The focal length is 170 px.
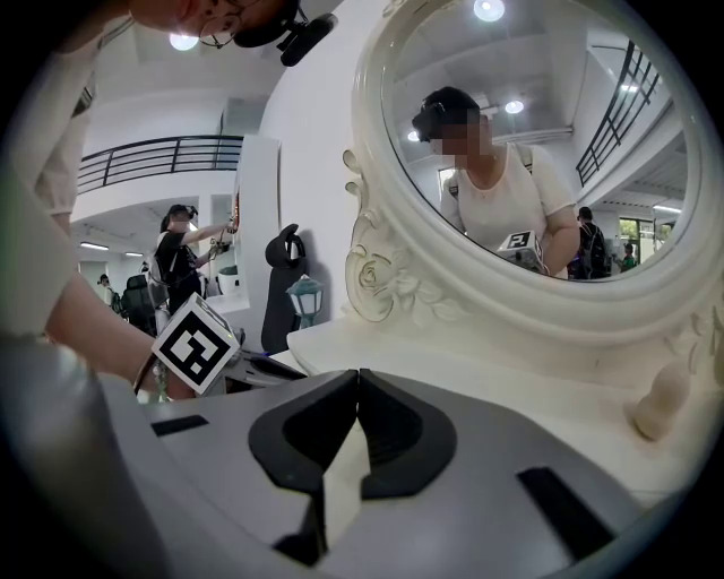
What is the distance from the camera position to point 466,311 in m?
0.179

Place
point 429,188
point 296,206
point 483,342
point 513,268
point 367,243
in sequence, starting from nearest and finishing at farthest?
point 513,268
point 483,342
point 429,188
point 367,243
point 296,206

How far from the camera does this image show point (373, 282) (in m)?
0.252

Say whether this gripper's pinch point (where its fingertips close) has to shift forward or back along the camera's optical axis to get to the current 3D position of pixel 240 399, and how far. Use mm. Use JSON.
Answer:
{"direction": "back", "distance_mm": 48}

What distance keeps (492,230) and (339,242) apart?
41.3 cm

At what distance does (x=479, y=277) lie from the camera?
152 mm

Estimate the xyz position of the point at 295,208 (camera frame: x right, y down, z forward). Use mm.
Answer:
(-341, -398, 798)

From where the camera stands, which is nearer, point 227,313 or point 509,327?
point 509,327

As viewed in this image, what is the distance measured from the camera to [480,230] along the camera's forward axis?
0.192m

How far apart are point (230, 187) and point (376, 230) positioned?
4.253 metres

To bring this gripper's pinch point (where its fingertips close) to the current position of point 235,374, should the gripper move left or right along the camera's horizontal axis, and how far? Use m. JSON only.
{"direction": "left", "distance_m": 0.128}

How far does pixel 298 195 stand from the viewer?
2.502 feet

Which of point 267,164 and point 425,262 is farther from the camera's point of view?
point 267,164

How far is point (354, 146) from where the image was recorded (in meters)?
0.244

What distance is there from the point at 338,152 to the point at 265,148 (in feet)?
3.066

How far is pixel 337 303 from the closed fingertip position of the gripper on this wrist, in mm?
466

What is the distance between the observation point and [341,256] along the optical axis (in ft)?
1.704

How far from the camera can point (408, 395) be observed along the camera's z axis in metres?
0.072

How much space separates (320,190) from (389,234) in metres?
0.491

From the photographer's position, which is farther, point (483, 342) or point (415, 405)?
point (483, 342)

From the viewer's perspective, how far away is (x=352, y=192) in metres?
0.286

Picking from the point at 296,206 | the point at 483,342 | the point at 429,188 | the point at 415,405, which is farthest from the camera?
the point at 296,206

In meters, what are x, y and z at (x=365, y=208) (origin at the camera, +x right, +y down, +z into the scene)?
(0.005, -0.129, 0.268)

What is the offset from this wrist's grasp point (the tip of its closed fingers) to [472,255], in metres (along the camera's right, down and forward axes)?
(0.118, -0.085, 0.048)

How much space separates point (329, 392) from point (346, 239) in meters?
0.454

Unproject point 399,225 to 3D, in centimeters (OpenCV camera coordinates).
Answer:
(4.8, -7.9, 21.3)

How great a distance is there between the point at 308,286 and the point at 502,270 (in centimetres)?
31.7
